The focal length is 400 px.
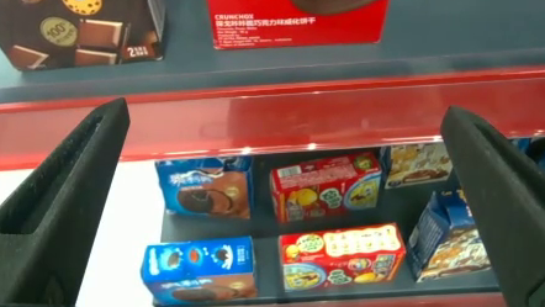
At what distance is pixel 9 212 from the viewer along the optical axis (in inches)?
3.11

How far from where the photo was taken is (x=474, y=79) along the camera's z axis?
202mm

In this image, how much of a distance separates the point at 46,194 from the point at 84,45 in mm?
129

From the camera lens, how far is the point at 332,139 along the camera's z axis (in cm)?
21.0

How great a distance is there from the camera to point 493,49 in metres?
0.203

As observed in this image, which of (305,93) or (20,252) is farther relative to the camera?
(305,93)

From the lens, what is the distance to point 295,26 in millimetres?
196

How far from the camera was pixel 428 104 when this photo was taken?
0.207m

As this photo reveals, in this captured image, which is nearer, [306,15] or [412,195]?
[306,15]

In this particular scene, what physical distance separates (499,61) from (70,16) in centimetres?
20.7

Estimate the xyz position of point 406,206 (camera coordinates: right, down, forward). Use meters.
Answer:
(0.182, 0.072, 0.563)

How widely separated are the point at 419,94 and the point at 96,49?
163 millimetres

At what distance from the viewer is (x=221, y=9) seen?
0.185 meters

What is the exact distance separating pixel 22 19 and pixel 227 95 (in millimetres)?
99

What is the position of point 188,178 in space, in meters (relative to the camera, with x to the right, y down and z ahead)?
(-0.107, 0.031, 0.506)

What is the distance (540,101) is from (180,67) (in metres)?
0.183

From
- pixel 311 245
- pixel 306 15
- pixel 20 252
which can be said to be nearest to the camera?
pixel 20 252

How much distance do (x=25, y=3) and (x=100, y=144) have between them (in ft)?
0.366

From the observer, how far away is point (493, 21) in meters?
0.217

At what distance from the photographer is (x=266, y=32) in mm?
198

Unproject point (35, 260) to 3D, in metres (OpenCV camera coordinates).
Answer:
(-0.044, 0.020, 0.072)

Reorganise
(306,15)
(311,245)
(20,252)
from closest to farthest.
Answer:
(20,252)
(306,15)
(311,245)

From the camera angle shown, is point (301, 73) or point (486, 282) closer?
point (301, 73)
